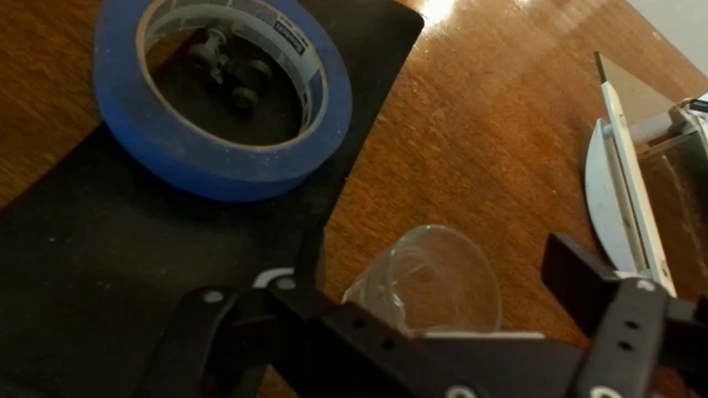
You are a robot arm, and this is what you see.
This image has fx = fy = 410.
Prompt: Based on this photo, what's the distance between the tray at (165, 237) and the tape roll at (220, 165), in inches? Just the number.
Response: 1.5

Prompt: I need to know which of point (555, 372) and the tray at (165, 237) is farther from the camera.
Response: tray at (165, 237)

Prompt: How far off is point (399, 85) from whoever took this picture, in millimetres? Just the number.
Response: 283

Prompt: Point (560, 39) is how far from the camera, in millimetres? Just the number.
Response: 431

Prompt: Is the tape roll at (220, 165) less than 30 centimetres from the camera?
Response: Yep.

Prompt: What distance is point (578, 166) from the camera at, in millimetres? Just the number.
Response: 351

